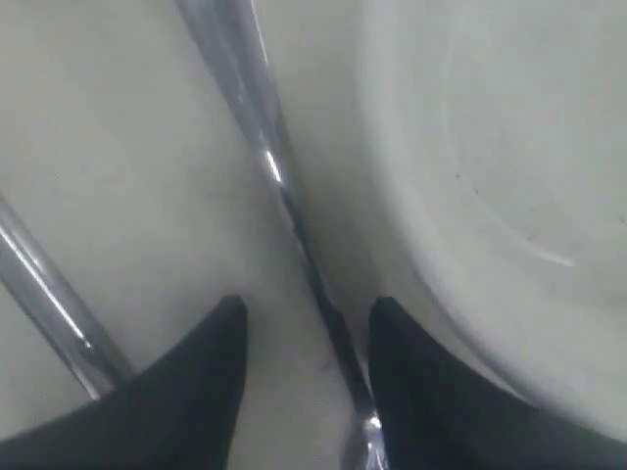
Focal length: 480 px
Between point 431,424 and point 359,169, the one that comes first in depth is point 431,424.
The distance from the camera to point 596,116 is 12.4 cm.
Along the camera's viewing axis, point 524,209 is 12.7 cm out.
